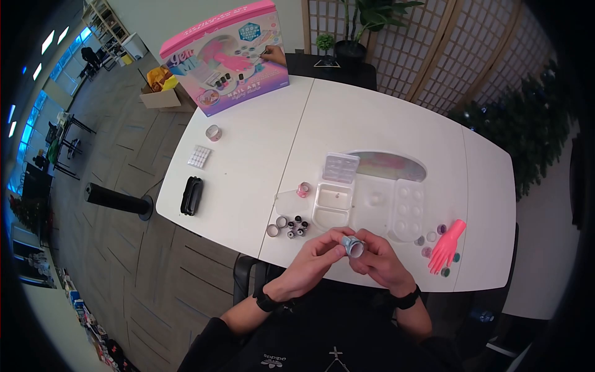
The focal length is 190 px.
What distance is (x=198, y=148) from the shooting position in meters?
0.554

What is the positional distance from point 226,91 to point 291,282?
21.75 inches

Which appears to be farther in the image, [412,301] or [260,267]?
[260,267]

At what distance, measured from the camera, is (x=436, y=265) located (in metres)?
0.389

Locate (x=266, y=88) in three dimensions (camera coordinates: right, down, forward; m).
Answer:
(-0.093, -0.312, 0.581)

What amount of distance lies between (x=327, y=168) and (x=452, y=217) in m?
0.429

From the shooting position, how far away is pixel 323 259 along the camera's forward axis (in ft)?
0.899

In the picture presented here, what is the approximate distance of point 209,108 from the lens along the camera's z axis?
565 mm

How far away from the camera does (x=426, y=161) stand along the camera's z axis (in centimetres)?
43.8

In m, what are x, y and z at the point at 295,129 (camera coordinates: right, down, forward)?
(0.004, -0.152, 0.547)

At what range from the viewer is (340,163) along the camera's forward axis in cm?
39.8

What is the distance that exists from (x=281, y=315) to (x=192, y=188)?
1.410 ft

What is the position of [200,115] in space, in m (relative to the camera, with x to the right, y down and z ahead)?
(-0.344, -0.240, 0.604)

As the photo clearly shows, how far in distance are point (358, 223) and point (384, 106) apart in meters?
0.390

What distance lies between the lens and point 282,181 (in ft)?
1.657

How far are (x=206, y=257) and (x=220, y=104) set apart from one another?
1134 millimetres

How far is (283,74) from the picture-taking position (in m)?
0.545

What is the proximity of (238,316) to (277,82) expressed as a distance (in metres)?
0.665

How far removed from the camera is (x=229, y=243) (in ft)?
1.560
